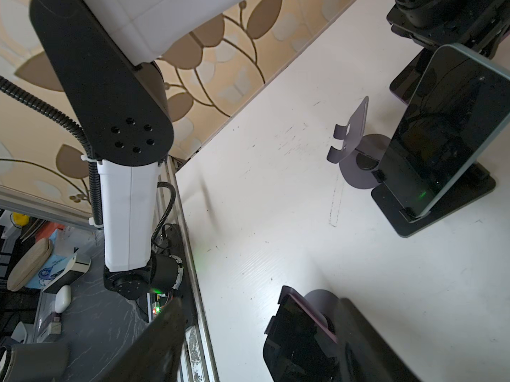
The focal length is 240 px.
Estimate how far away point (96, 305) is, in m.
0.56
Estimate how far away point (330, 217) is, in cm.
35.1
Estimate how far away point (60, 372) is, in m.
0.53
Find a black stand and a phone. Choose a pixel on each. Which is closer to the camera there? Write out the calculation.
Black stand: pixel (474, 185), depth ~ 27.1 cm
Phone: pixel (469, 95), depth ~ 17.4 cm
Depths: 17.4 < 27.1
Closer to the camera: phone
